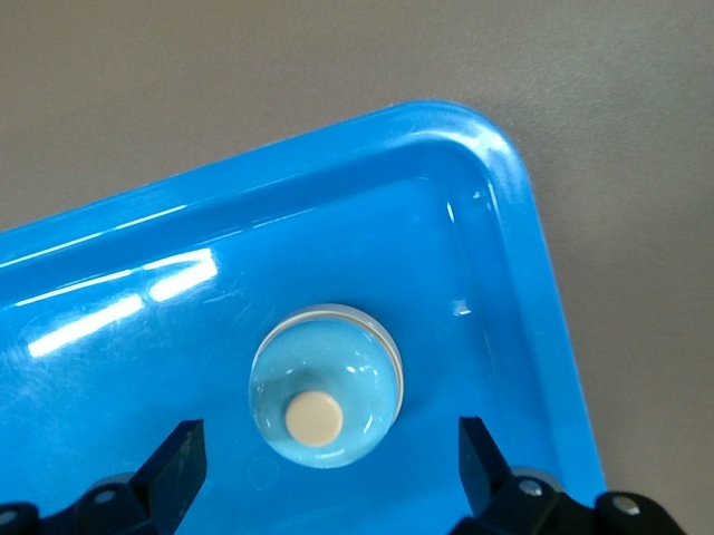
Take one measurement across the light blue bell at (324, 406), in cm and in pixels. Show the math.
Actual span ≈ 6.2 cm
Opposite edges: (320, 468), (332, 304)
Apparent span = √((332 − 320)² + (468 − 304)²) = 164 px
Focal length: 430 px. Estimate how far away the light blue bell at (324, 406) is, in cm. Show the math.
Depth = focal length × actual span ÷ apparent span = 430 × 6.2 ÷ 164 = 16.3 cm
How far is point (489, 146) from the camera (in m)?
0.146
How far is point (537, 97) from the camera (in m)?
0.176
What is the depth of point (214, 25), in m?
0.180
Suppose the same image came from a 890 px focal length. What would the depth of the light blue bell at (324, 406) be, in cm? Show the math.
Depth = focal length × actual span ÷ apparent span = 890 × 6.2 ÷ 164 = 33.6 cm
